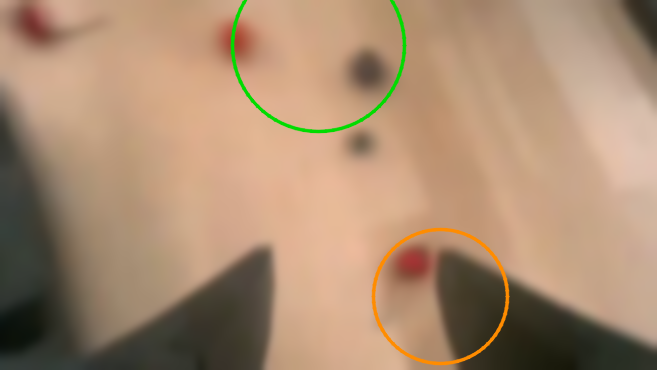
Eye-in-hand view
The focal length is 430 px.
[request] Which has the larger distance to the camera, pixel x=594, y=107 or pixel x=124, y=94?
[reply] Pixel x=594, y=107
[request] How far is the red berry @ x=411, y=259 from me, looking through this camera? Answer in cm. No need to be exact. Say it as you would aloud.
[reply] Twenty-five centimetres
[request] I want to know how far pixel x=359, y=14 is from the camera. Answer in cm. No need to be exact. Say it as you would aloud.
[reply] Thirty-four centimetres
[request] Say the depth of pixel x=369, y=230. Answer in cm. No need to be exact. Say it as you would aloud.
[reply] Twenty-seven centimetres
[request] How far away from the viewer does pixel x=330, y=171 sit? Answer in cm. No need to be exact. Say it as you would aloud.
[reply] Twenty-eight centimetres
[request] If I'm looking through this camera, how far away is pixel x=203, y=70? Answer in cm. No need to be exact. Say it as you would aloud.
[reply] Thirty centimetres
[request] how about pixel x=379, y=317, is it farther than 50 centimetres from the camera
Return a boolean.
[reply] False
